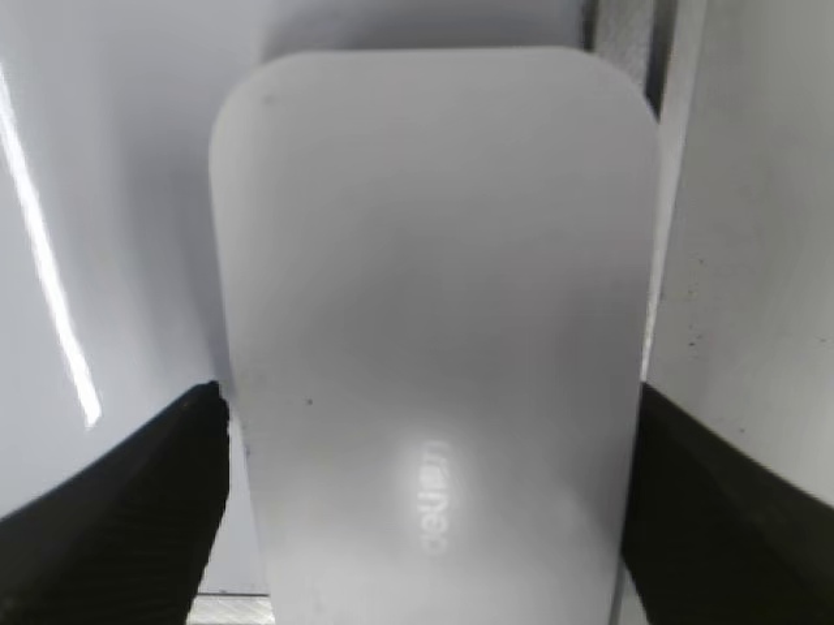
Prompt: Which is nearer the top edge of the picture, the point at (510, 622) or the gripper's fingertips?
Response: The gripper's fingertips are nearer the top of the picture than the point at (510, 622).

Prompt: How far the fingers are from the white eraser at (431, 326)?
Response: My estimate: 3.3 cm.

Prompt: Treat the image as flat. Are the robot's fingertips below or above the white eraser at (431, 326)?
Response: In the image, the robot's fingertips are below the white eraser at (431, 326).

